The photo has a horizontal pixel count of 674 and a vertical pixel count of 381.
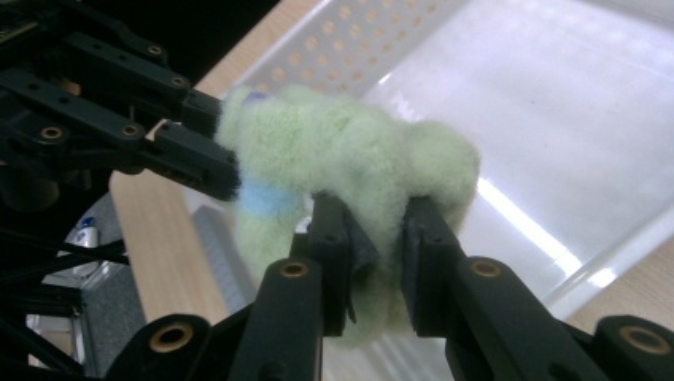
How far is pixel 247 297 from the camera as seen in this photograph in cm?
15.8

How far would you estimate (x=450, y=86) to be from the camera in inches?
9.87

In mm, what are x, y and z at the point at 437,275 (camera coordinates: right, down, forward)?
(21, 18, 73)

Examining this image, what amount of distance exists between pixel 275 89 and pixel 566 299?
0.21 m

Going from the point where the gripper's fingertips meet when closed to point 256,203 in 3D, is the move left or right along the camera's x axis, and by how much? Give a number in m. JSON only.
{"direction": "left", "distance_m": 0.032}

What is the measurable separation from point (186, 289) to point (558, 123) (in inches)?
11.62

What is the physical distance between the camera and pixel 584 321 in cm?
16.5

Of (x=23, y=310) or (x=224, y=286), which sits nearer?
(x=224, y=286)

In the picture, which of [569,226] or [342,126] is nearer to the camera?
[342,126]

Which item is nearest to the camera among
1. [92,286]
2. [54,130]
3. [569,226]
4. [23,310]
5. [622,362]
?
[622,362]

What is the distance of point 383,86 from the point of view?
27.8cm

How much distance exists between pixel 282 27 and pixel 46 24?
26.3 cm

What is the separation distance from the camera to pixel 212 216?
0.19 meters

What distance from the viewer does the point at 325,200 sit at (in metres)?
0.09

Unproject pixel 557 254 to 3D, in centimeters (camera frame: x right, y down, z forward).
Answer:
(11.6, 3.4, 18.1)

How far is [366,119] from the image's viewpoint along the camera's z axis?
3.51 inches

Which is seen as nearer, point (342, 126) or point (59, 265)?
point (342, 126)

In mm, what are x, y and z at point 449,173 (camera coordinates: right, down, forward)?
(29, -4, 90)

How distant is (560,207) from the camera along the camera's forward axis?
0.19 meters

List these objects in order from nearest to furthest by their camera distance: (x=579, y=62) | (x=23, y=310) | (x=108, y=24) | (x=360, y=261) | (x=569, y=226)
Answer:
(x=360, y=261), (x=108, y=24), (x=569, y=226), (x=579, y=62), (x=23, y=310)

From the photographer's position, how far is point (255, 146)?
0.10 metres

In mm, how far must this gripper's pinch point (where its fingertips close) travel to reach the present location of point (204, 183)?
72

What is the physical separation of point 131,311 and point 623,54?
56.51 inches

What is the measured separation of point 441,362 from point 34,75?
230mm

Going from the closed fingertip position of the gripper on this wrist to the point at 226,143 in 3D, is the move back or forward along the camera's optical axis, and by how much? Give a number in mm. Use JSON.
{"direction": "forward", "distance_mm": 25}

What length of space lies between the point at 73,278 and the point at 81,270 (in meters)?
0.04

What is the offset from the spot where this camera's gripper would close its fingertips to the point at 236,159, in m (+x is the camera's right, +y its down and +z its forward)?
(-0.049, -0.019, 0.025)
